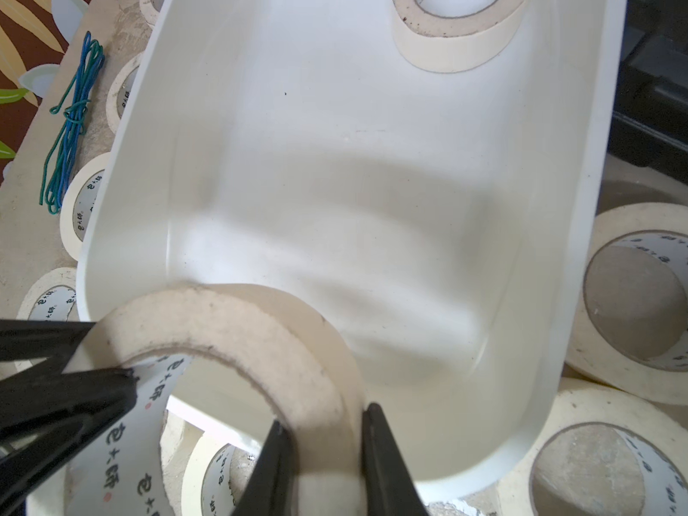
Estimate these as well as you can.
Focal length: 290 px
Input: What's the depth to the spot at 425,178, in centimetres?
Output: roughly 26.2 centimetres
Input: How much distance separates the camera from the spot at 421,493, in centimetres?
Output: roughly 14.4 centimetres
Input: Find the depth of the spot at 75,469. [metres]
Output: roughly 0.089 metres
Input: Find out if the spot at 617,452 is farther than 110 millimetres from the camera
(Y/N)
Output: Y
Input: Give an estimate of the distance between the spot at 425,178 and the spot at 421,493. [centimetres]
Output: roughly 21.2 centimetres
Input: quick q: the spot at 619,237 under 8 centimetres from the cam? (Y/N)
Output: N
